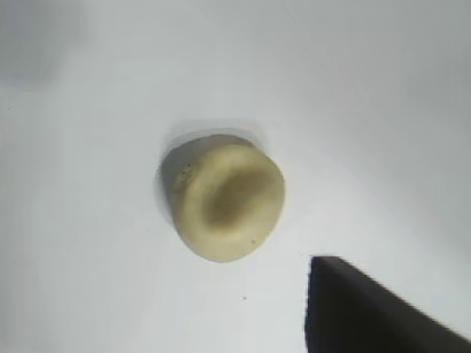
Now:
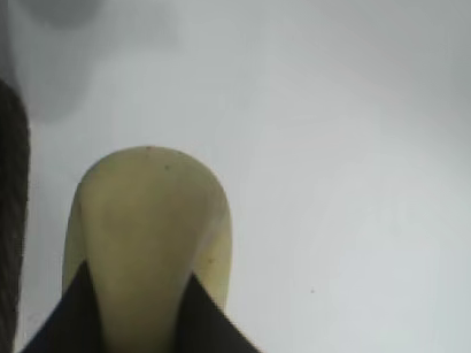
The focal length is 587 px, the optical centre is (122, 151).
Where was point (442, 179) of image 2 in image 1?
[341, 196]
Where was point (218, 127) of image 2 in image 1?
[151, 144]
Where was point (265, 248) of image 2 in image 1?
[190, 258]
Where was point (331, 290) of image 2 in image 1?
[247, 295]
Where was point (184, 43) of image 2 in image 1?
[122, 67]
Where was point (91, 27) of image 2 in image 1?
[36, 48]
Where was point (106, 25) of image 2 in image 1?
[50, 48]
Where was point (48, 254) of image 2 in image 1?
out of view
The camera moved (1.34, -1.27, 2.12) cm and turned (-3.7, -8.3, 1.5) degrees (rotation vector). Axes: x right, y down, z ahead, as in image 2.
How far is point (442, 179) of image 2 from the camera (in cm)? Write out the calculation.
Match in image 1: (341, 196)
Lens distortion: small
Without the rotation = (341, 196) rotated by (3.7, 8.3, -1.5) degrees = (444, 152)
Shift in y = 152 − 179 = -27 px
Pixels from centre = 152 − 151 = 1 px
Depth = (focal length × move down − pixels from centre × move ahead) / shift = (587 × (-1.27) − 1 × 2.12) / (-27) = (-745.49 − 2.12) / (-27) = -747.61 / (-27) = 27.7 cm
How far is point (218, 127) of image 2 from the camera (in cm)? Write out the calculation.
Match in image 1: (151, 144)
Lens distortion: small
Without the rotation = (151, 144) rotated by (3.7, 8.3, -1.5) degrees = (237, 104)
Shift in y = 104 − 127 = -23 px
Pixels from centre = 104 − 151 = -47 px
Depth = (focal length × move down − pixels from centre × move ahead) / shift = (587 × (-1.27) − (-47) × 2.12) / (-23) = (-745.49 − (-99.64)) / (-23) = -645.85 / (-23) = 28.1 cm
